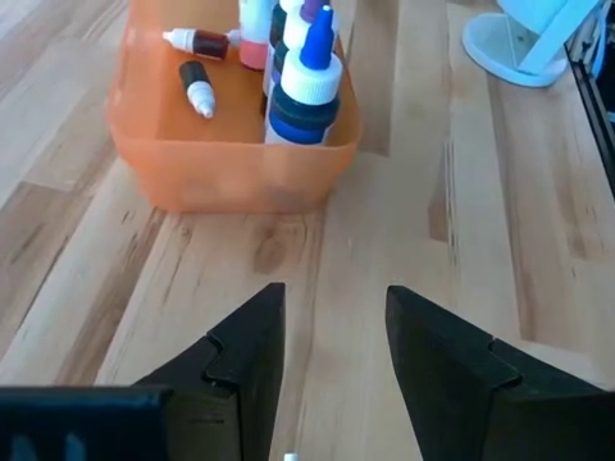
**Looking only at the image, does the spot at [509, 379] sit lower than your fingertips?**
Yes.

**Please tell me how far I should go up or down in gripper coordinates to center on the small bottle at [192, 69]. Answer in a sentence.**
For the arm to point straight at the small bottle at [192, 69], its up/down shift in the gripper's frame is 6.5 cm up.

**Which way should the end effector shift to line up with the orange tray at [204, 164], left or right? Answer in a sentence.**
For the orange tray at [204, 164], it's left.

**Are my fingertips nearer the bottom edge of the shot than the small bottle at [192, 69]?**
Yes.

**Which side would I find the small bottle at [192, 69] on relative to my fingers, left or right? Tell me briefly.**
Left, as far as I can tell.

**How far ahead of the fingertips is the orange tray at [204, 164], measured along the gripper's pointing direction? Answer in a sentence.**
It's 11.0 cm.

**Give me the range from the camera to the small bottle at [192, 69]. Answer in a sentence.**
The camera is 29.4 cm from the small bottle at [192, 69].

